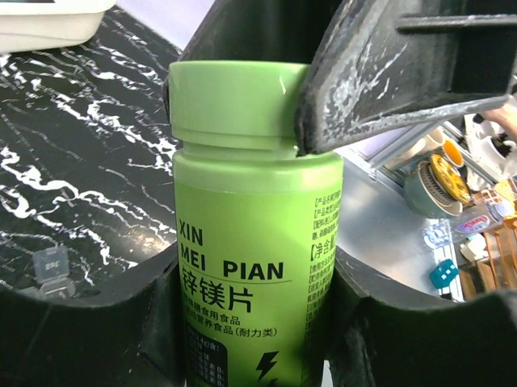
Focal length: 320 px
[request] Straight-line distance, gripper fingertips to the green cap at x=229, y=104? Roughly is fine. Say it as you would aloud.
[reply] nine centimetres
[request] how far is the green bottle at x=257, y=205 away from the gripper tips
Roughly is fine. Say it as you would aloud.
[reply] eight centimetres
